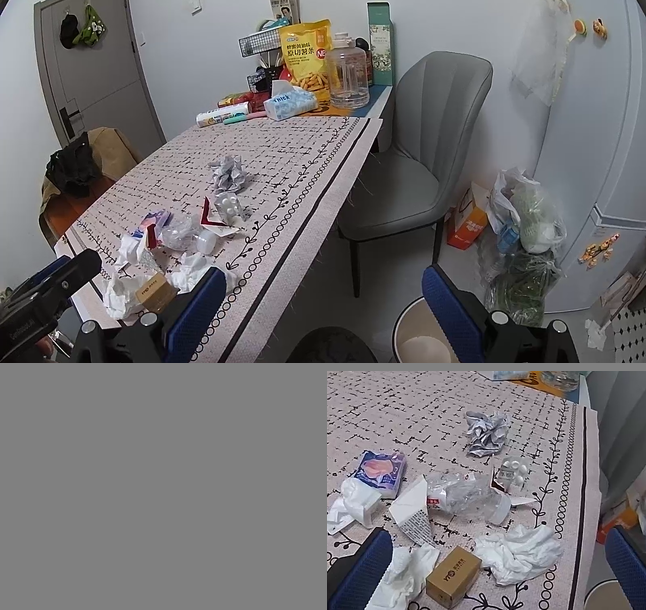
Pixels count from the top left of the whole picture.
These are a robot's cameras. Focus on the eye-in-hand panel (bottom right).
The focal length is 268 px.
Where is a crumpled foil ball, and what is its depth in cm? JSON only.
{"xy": [487, 432], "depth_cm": 38.7}
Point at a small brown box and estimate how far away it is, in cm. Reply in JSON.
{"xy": [453, 582], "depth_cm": 19.2}
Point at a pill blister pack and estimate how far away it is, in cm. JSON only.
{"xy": [515, 472], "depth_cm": 34.3}
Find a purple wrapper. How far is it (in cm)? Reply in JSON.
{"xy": [380, 472], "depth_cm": 29.1}
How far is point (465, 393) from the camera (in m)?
0.58
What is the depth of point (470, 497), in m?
0.28
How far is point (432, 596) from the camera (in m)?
0.20
